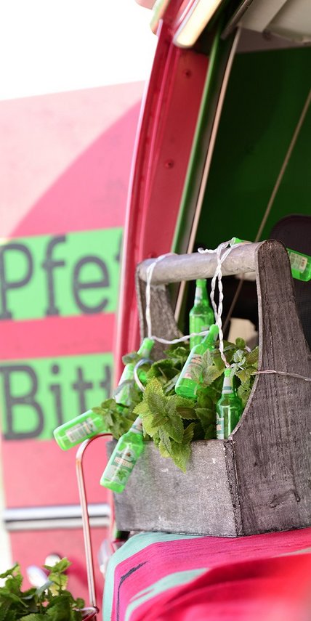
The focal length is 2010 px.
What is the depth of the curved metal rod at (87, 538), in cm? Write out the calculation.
Endpoints: (95, 435), (83, 620)
Actual size ~ 21.2 cm
Apparent size = sqrt((95 - 83)**2 + (620 - 435)**2) = 185 px
Depth = focal length * actual size / apparent size = 2010 * 21.2 / 185 = 230.3 cm
